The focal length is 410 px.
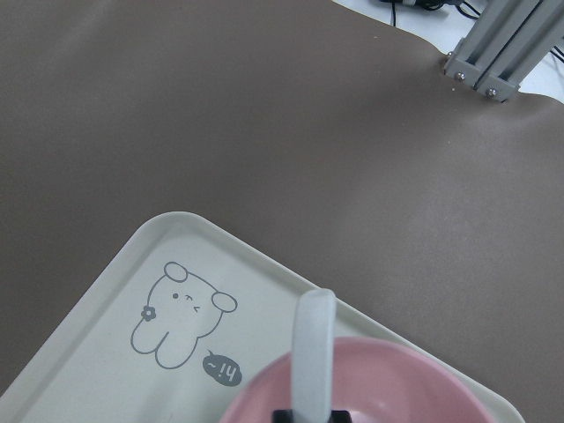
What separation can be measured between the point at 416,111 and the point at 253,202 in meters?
0.179

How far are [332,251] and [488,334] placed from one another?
129 millimetres

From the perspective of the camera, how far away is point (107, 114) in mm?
343

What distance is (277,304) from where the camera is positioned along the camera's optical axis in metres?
0.291

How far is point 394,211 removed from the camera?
33.5 centimetres

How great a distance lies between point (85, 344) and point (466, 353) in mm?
262

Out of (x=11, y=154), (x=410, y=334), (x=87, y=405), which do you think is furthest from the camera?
(x=11, y=154)

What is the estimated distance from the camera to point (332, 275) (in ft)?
1.007

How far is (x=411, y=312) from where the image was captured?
0.302 meters

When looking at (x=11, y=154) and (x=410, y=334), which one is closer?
(x=410, y=334)

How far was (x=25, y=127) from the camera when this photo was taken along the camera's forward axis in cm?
33.0

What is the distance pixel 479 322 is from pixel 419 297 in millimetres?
47

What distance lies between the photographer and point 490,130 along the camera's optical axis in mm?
380

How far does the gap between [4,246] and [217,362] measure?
0.564 ft

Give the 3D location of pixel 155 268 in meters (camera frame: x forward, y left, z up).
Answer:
(0.292, 0.090, -0.039)

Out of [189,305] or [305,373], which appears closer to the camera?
[305,373]

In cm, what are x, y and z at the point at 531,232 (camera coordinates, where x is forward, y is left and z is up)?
(34.1, -20.8, -1.5)

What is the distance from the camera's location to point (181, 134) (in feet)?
1.124

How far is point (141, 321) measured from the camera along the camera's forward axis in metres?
0.276

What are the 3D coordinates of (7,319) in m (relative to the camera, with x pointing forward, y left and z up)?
(0.270, 0.182, -0.070)

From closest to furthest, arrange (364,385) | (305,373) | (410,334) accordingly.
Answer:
(305,373), (364,385), (410,334)

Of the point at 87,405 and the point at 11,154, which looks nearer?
the point at 87,405

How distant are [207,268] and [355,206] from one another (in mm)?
127
